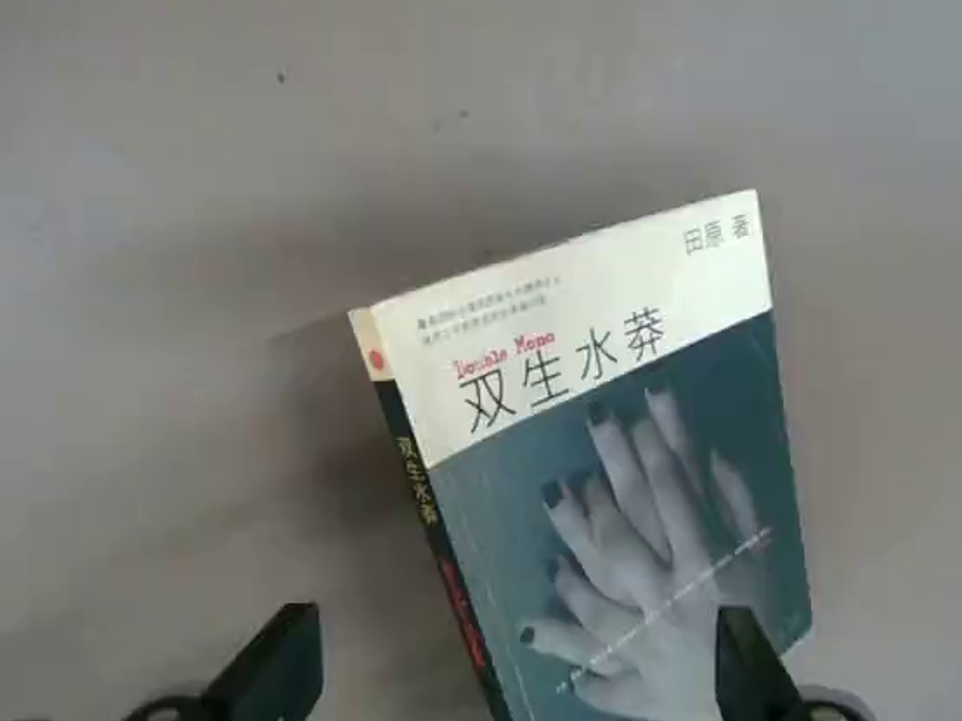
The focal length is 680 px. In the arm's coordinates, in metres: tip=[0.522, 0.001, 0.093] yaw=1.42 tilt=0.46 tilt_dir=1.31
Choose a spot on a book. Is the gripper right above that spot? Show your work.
Book: at (607, 477)
Spot straight below the gripper: (455, 536)
Offset right in the picture ~ 0.061 m
Offset up in the picture ~ 0.006 m
Picture right, in the arm's axes = (cos(yaw), sin(yaw)) = (cos(1.42), sin(1.42)) = (0.150, 0.989)
Picture up, in the arm's axes = (-sin(yaw), cos(yaw)) = (-0.989, 0.150)
Move = offset right * picture right + offset up * picture up = 0.061 * (0.150, 0.989) + 0.006 * (-0.989, 0.150) = (0.003, 0.061) m
Goal = tip + move = (0.522, 0.001) + (0.003, 0.061) = (0.525, 0.062) m
Length of the move = sqrt(0.003**2 + 0.061**2) = 0.061 m
Lined up (within 0.02 m)? 0.061 >= 0.02, so no
